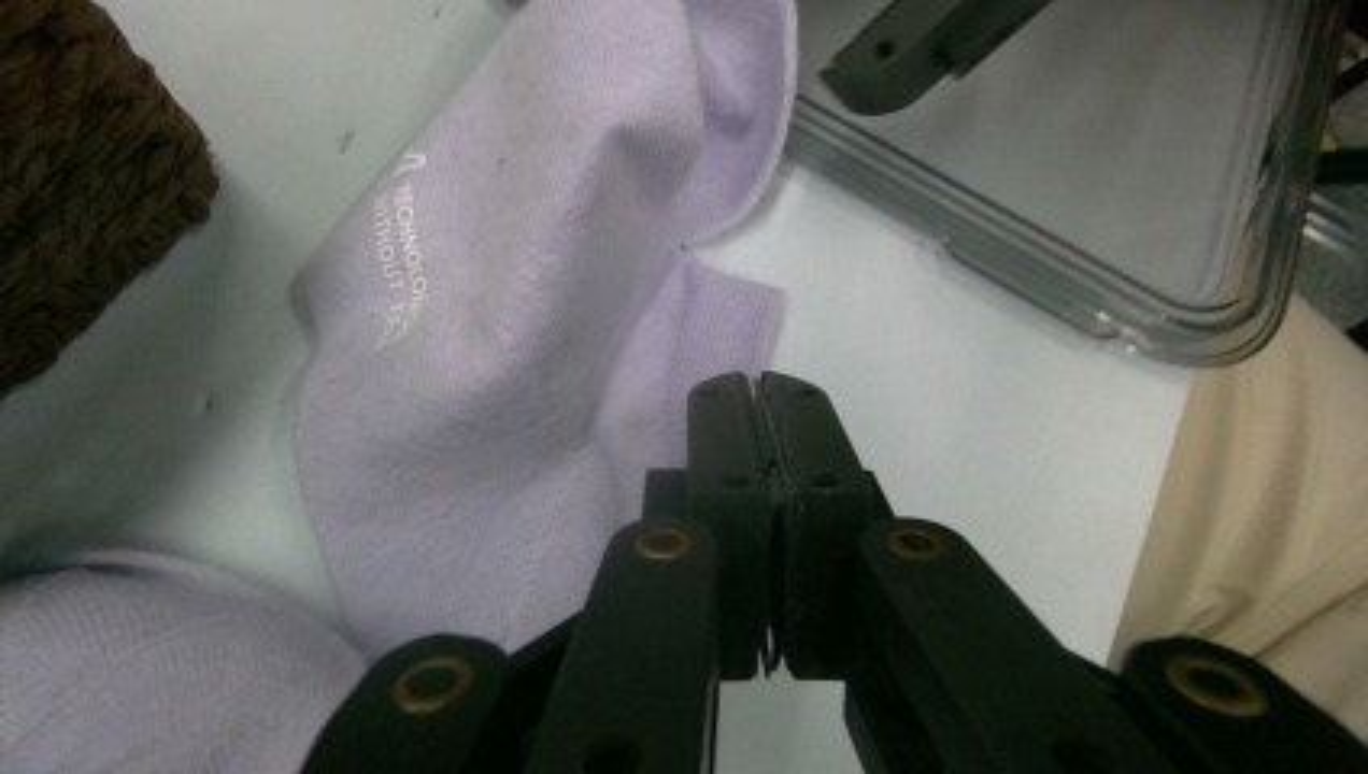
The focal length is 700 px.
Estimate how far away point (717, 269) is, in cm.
13.9
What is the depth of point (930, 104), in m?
0.158
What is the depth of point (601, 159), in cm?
11.3
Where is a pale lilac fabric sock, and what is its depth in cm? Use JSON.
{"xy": [524, 320], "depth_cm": 10.8}
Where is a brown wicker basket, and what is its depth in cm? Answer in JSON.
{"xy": [108, 169], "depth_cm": 10.0}
